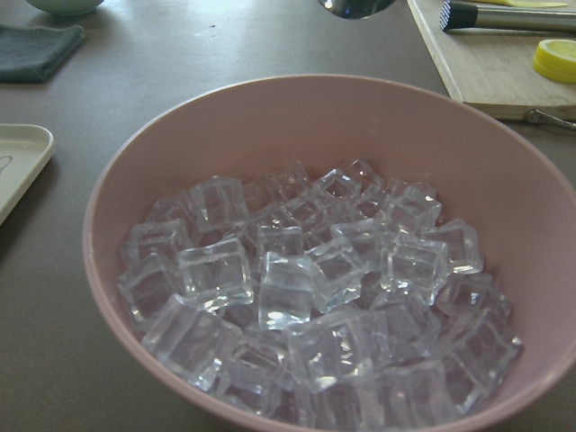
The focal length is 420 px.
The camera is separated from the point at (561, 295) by 6.4 inches.
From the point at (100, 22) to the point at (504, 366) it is 23.9 inches.
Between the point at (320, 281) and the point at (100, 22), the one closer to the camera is the point at (320, 281).
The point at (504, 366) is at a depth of 6.3 inches.
